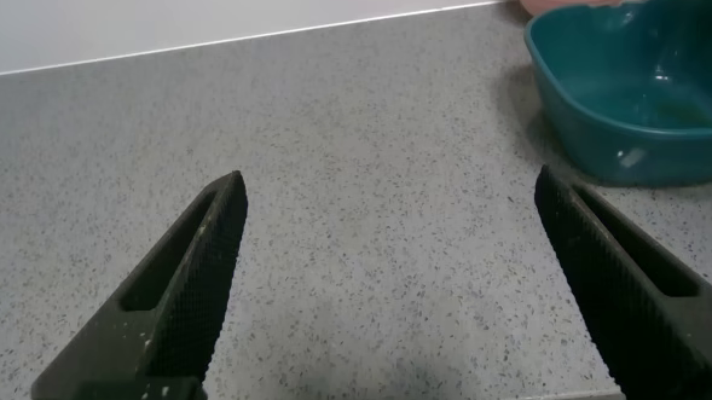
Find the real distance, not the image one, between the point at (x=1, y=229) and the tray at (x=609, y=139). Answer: Approximately 20.2in
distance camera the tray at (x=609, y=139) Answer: Approximately 10.6in
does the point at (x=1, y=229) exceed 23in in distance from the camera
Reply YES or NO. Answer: NO
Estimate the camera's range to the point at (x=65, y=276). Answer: Approximately 12.2in
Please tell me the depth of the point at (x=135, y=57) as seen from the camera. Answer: Approximately 23.1in
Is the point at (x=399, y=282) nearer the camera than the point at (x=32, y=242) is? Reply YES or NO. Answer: YES
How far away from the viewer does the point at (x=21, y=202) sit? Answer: Approximately 14.9in
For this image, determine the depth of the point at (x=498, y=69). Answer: Approximately 17.9in
